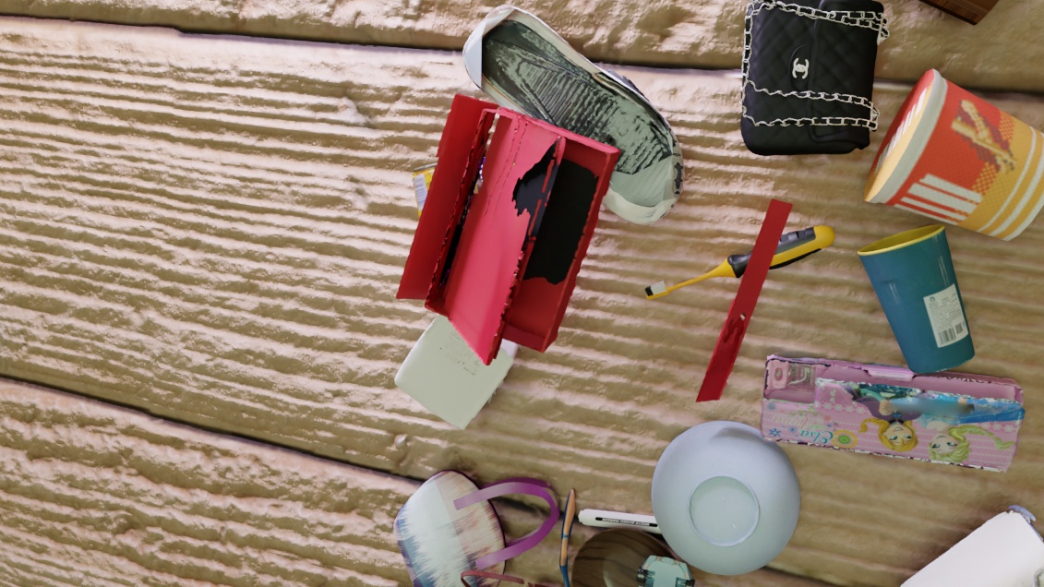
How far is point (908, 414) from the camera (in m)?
0.757
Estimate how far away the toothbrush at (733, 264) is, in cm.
83.6
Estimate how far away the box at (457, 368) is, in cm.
91.7
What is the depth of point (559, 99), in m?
0.816
